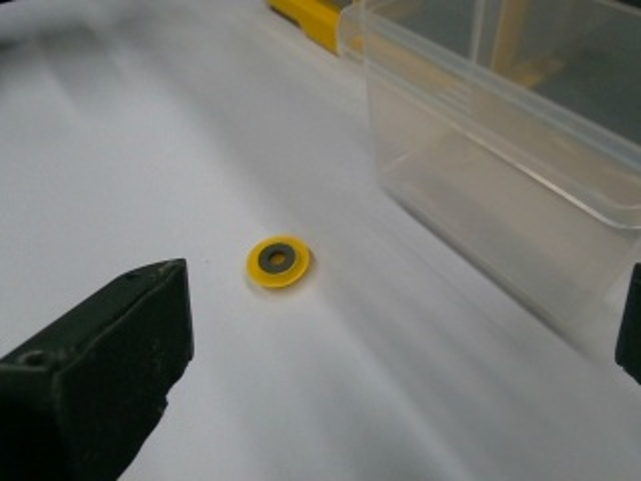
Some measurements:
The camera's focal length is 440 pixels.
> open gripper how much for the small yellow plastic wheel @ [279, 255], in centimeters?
2.9 cm
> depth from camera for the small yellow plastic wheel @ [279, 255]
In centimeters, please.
20.6 cm
